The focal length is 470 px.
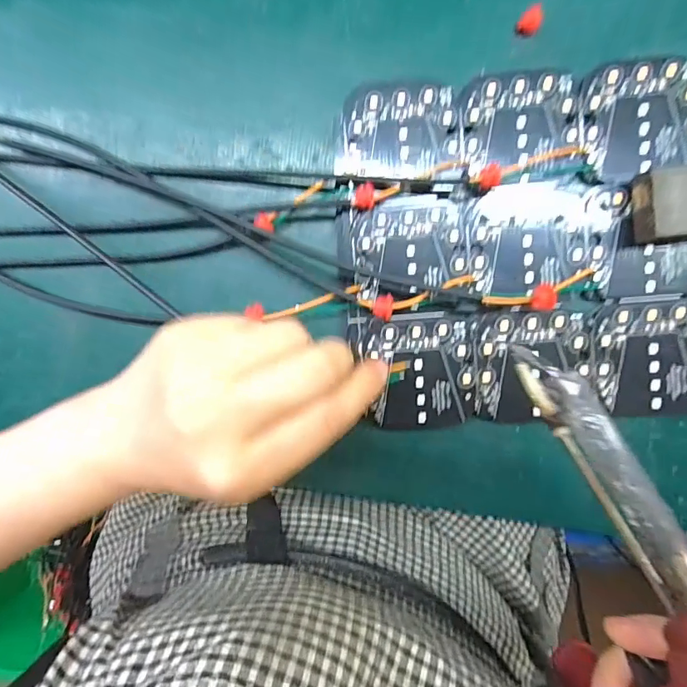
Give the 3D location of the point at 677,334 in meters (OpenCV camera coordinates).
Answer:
(0.154, -0.004, 0.217)

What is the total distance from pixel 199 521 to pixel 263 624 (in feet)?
0.55

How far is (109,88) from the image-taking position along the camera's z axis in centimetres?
23.6

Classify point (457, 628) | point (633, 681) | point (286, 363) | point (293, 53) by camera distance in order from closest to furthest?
point (286, 363) → point (633, 681) → point (293, 53) → point (457, 628)

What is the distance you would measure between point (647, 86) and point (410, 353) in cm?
16.0

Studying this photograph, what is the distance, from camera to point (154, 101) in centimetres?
23.6

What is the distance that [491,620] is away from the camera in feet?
1.04

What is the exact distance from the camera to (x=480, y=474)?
0.24m

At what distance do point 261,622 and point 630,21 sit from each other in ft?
1.00

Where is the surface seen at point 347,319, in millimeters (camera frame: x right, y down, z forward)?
(2, -12, 231)

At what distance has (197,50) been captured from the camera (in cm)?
23.2

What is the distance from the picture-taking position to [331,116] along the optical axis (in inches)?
8.97

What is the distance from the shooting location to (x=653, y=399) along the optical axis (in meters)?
0.22

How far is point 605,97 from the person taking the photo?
0.700 feet

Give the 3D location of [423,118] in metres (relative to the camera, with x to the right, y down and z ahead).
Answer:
(0.038, -0.105, 0.220)

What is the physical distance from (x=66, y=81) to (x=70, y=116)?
0.057 feet

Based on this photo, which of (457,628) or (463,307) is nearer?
(463,307)

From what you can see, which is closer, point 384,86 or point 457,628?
point 384,86

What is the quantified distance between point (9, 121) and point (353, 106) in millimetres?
176

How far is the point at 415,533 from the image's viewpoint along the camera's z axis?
333 mm

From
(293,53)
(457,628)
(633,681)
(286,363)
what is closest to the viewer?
(286,363)

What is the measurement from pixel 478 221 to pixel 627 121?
0.259 feet
